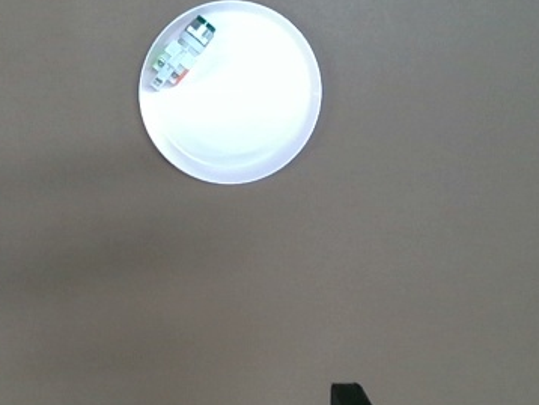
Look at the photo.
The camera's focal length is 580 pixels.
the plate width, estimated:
18.4 cm
